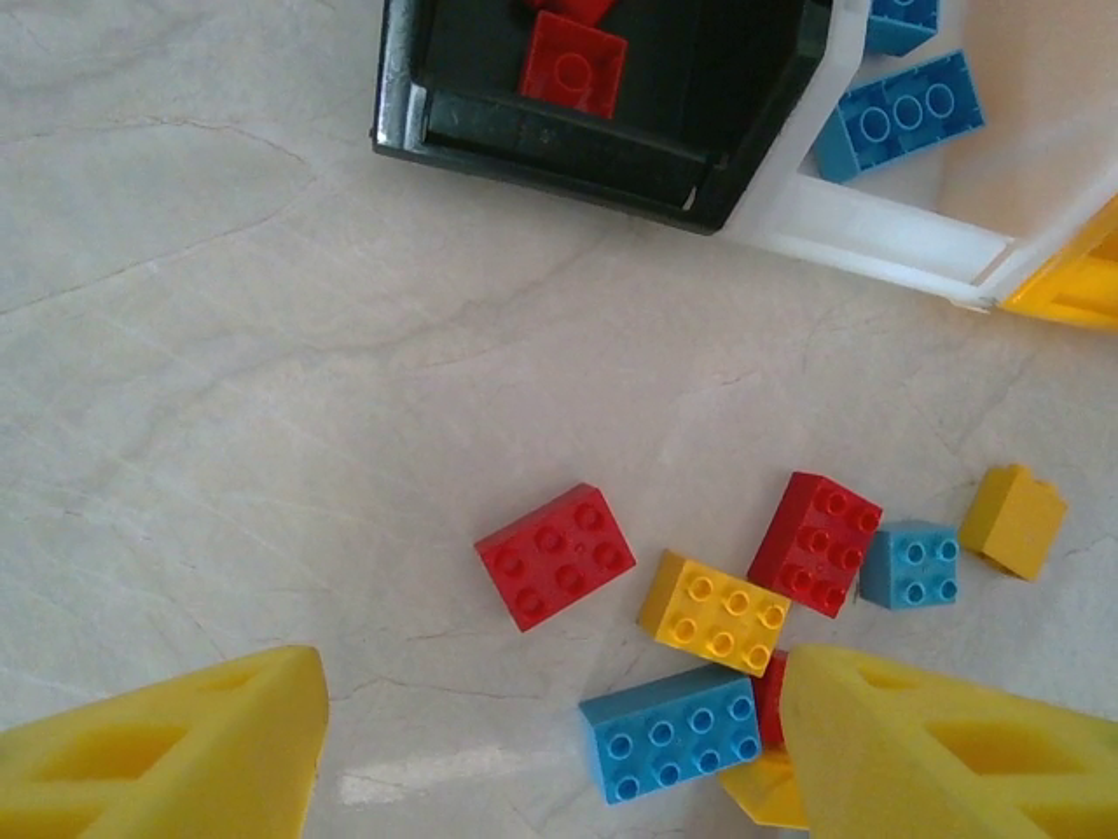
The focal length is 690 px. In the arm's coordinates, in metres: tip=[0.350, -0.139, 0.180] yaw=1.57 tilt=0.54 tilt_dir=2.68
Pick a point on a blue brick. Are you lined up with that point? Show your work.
Blue brick: pixel (685, 726)
Spot straight below the gripper: (437, 529)
Error right in the image ~ 0.087 m
Error up in the image ~ -0.073 m
Image right, in the arm's axes = (cos(yaw), sin(yaw)) = (cos(1.57), sin(1.57)) = (0.001, 1.000)
Image up, in the arm's axes = (-sin(yaw), cos(yaw)) = (-1.000, 0.001)
Move = error right * image right + error up * image up = 0.087 * (0.001, 1.000) + (-0.073) * (-1.000, 0.001) = (0.073, 0.087) m
Goal = tip + move = (0.350, -0.139) + (0.073, 0.087) = (0.423, -0.052) m
Distance to move = sqrt(0.073**2 + 0.087**2) = 0.114 m
Lined up (within 0.02 m)? 0.114 >= 0.02, so no
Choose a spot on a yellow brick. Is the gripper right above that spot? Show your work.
Yellow brick: pixel (701, 610)
Spot straight below the gripper: (437, 529)
Error right in the image ~ 0.093 m
Error up in the image ~ -0.031 m
Image right, in the arm's axes = (cos(yaw), sin(yaw)) = (cos(1.57), sin(1.57)) = (0.001, 1.000)
Image up, in the arm's axes = (-sin(yaw), cos(yaw)) = (-1.000, 0.001)
Move = error right * image right + error up * image up = 0.093 * (0.001, 1.000) + (-0.031) * (-1.000, 0.001) = (0.031, 0.093) m
Goal = tip + move = (0.350, -0.139) + (0.031, 0.093) = (0.381, -0.046) m
Distance to move = sqrt(0.031**2 + 0.093**2) = 0.098 m
Lined up (within 0.02 m)? 0.098 >= 0.02, so no
